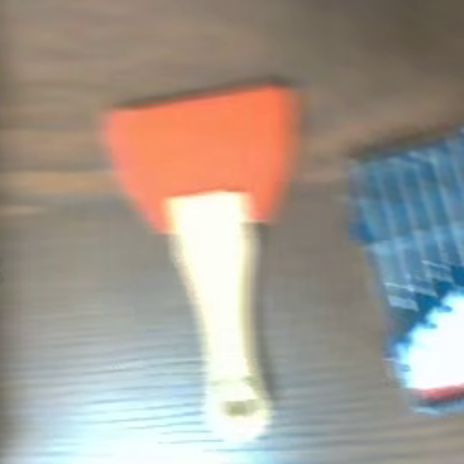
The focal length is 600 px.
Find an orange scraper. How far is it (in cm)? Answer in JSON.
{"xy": [204, 145], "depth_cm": 31.8}
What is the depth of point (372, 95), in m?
0.322
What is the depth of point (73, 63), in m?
0.346
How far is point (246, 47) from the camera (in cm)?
33.3
